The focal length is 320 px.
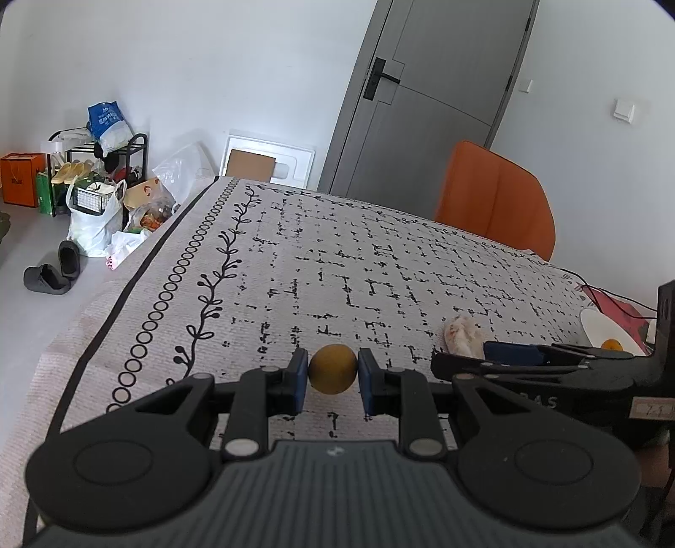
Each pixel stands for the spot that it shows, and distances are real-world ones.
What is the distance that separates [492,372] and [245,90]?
165.3cm

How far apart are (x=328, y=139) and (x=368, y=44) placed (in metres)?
0.565

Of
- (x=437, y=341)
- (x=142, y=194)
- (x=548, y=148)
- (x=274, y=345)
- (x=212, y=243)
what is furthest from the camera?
(x=142, y=194)

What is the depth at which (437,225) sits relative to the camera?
49.9 cm

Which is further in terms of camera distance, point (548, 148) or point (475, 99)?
point (475, 99)

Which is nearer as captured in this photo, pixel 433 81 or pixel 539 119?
pixel 539 119

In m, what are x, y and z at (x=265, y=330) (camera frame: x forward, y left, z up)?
(0.207, 0.047, -0.033)

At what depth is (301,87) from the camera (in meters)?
1.361

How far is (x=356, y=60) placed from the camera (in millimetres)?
1286

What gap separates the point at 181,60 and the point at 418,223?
5.167ft

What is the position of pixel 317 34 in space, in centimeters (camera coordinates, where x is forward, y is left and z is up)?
(119.7, 8.5, 122.3)

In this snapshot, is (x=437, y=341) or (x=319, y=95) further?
(x=319, y=95)

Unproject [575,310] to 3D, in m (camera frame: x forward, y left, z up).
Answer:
(0.413, -0.403, -0.049)

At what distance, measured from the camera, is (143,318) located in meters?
0.181

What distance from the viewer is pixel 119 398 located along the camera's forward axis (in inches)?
5.17

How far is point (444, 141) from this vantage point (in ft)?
5.108

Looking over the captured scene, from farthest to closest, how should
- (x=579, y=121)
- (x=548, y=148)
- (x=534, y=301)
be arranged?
1. (x=548, y=148)
2. (x=579, y=121)
3. (x=534, y=301)

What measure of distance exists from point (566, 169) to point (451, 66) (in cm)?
81.4

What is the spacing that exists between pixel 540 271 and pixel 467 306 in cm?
31.2

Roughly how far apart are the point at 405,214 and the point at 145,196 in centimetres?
139.2

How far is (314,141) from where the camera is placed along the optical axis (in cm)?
153.2

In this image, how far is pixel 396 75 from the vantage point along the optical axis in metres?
1.336

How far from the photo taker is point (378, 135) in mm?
1525
